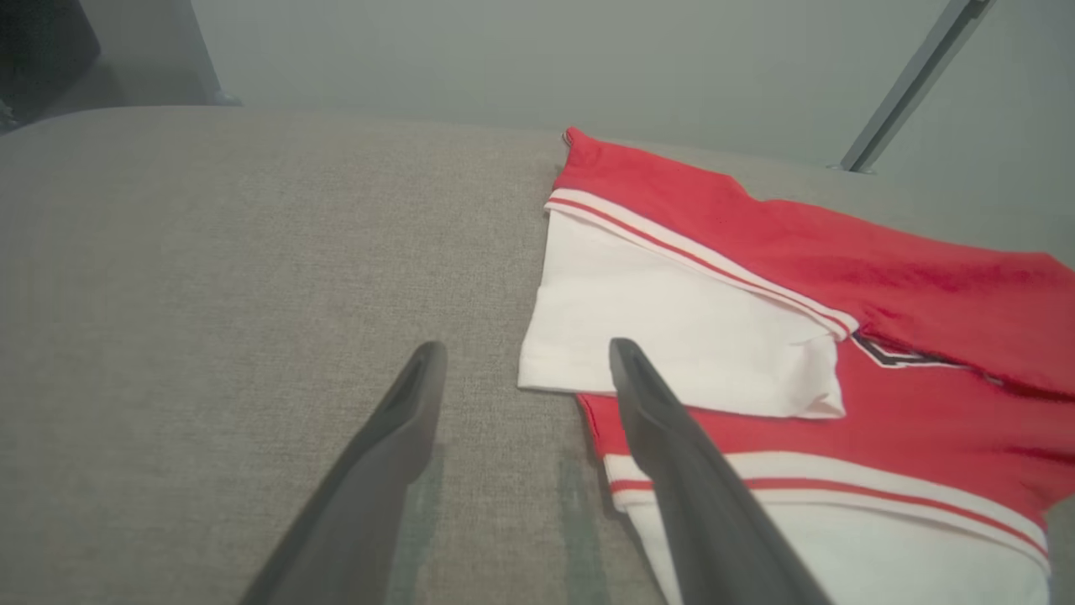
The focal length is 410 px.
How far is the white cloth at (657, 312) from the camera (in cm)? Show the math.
Real size ≈ 12.9 cm
Edges: (536, 299), (831, 333)
Apparent size = √((831 - 536)² + (333 - 299)²) = 297 px
Distance from the camera = focal length × real size / apparent size = 410 × 12.9 / 297 = 17.8 cm
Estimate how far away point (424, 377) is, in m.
0.090
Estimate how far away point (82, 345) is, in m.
0.149
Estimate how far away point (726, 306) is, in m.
0.182
